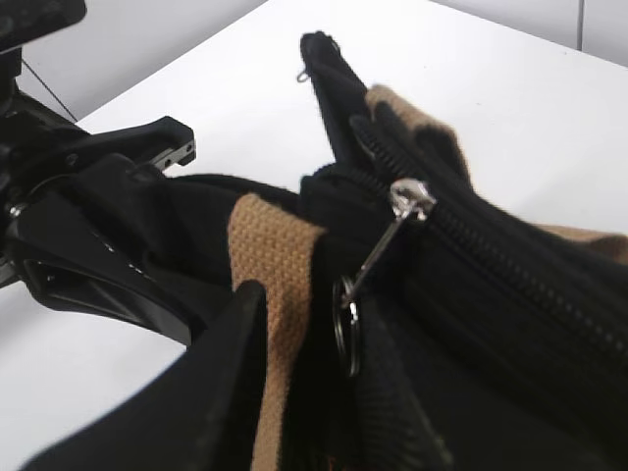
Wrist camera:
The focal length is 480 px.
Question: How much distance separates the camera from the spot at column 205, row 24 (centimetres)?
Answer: Estimated at 63.5 cm.

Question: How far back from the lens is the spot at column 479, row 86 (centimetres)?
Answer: About 44.3 cm from the camera.

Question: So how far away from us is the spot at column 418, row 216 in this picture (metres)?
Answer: Looks like 0.098 m.

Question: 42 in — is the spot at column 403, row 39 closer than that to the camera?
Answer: yes

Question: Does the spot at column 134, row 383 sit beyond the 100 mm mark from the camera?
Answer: yes

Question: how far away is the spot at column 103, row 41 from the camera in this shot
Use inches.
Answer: Roughly 23.0 in from the viewpoint.

